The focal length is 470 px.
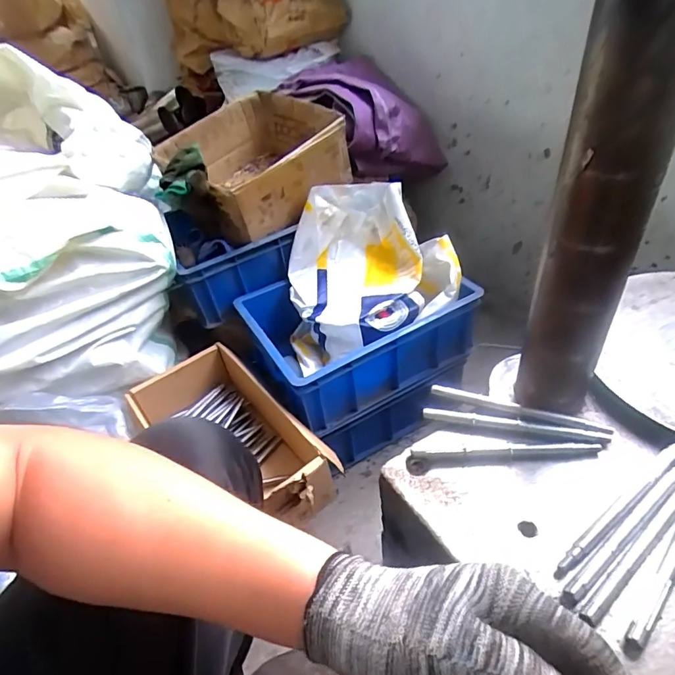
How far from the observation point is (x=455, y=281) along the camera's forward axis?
844 millimetres

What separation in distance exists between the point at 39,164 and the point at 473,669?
861 mm

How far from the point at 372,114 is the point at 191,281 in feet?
1.69

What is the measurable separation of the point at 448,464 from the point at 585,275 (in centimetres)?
19.5

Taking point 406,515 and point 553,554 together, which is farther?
point 406,515

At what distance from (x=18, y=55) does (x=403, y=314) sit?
2.656 feet

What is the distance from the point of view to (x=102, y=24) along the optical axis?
2.04 meters

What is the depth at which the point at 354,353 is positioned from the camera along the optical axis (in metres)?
0.77

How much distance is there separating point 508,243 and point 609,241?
2.912 ft

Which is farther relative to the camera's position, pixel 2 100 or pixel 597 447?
pixel 2 100

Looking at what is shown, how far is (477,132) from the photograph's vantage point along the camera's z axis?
1.09m

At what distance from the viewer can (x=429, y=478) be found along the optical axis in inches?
16.38

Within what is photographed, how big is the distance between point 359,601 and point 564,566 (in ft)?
0.62

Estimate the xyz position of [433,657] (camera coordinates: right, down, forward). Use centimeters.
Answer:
(4.3, 14.2, 20.9)

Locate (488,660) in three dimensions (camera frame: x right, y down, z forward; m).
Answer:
(0.066, 0.141, 0.206)

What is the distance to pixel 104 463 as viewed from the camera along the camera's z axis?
1.068 ft

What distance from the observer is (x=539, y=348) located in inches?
16.76

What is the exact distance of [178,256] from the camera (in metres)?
0.88

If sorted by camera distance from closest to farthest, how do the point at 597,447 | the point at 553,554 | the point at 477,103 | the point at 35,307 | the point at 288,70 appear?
the point at 553,554 < the point at 597,447 < the point at 35,307 < the point at 477,103 < the point at 288,70

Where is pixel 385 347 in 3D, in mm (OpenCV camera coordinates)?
(81, 16, 792)

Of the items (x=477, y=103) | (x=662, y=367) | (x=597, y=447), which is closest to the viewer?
(x=597, y=447)

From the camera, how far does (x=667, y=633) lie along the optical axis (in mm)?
310
